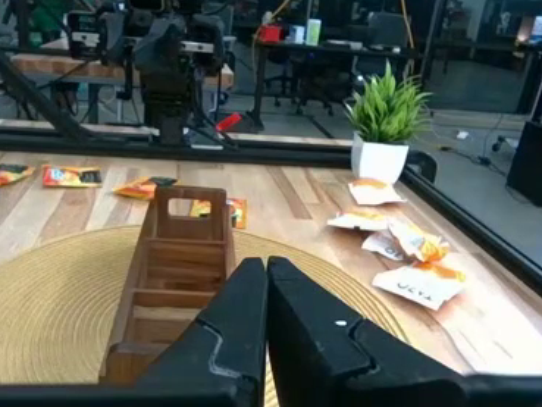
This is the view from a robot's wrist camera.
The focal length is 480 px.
What's the z-distance of the point at 58,238 from the camera (centimeters)?
=> 45.0
The point at 341,66 nearer to the lens than the point at 241,363? Yes or no?
=> no
Quick one: the point at 529,334 or the point at 282,49, which is farther out from the camera?
=> point at 282,49
